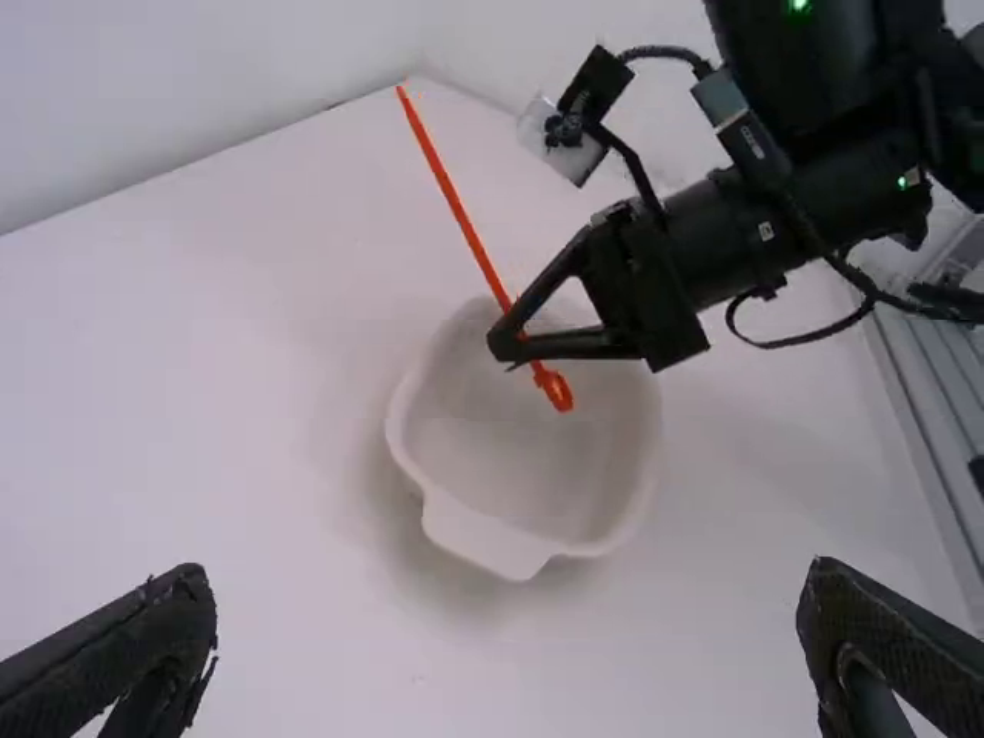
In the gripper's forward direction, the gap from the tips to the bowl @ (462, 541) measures 5.2 in.
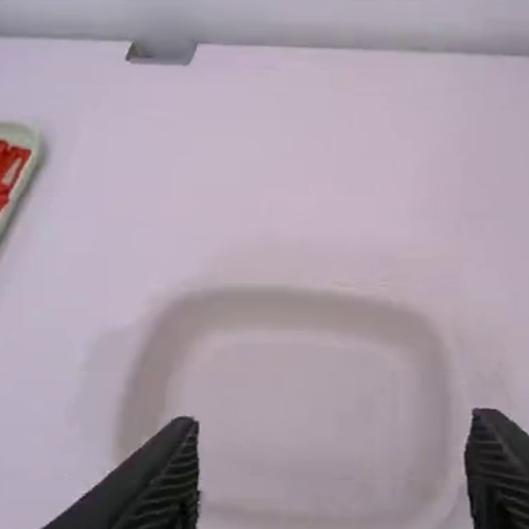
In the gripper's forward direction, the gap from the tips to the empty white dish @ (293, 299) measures 8.7 in.
